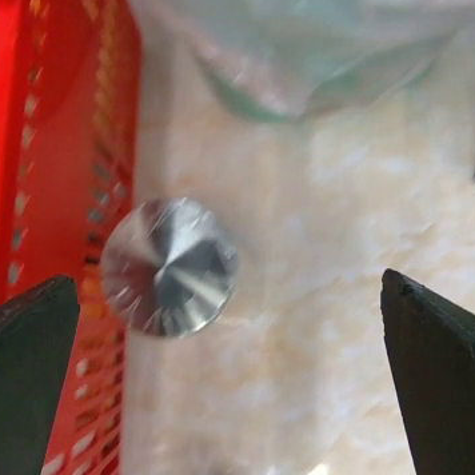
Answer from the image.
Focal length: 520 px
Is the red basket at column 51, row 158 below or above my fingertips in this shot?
above
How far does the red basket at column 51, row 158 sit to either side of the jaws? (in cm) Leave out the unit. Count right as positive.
-8.7
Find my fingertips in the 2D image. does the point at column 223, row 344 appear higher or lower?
lower
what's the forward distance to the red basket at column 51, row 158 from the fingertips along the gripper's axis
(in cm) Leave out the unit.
10.8
